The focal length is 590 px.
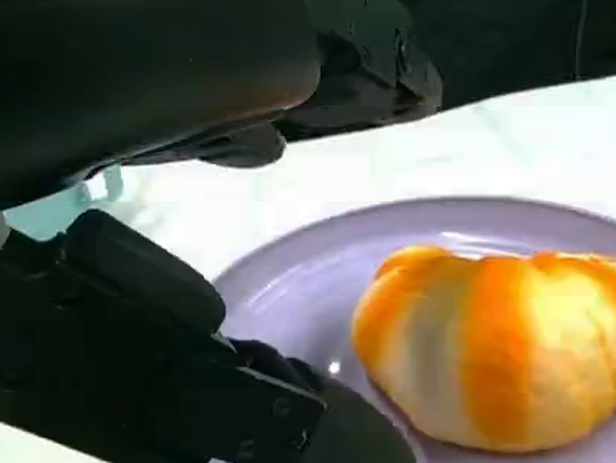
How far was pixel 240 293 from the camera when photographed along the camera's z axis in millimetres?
262

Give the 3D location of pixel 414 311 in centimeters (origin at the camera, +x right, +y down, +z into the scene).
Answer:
(3.6, 2.7, 19.5)

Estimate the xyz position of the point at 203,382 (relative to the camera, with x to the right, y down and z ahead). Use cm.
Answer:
(-1.7, 2.4, 9.2)

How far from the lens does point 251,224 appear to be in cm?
36.7

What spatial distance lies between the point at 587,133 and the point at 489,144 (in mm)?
65

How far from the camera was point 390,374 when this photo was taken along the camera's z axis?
0.643 feet

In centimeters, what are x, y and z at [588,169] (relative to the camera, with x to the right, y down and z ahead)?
(16.9, -3.8, 34.6)

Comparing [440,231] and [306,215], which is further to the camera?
[306,215]

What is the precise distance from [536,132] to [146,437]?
15.15 inches

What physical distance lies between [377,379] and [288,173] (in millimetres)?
246

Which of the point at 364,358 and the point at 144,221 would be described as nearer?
the point at 364,358

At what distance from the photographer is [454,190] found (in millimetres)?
356

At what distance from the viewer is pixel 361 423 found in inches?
4.19

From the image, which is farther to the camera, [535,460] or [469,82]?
[469,82]

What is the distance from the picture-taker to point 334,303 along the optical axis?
263mm

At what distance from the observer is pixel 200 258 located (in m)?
0.34

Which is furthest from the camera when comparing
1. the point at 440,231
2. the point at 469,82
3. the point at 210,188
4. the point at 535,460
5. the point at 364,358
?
the point at 469,82

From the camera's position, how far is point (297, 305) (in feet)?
0.87

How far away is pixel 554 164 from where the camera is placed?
14.12 inches

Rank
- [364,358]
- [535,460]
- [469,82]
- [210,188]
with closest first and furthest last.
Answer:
1. [535,460]
2. [364,358]
3. [210,188]
4. [469,82]

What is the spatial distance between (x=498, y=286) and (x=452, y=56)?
0.59 m

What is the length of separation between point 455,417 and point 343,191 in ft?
0.75

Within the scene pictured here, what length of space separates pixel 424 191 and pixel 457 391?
0.677 feet
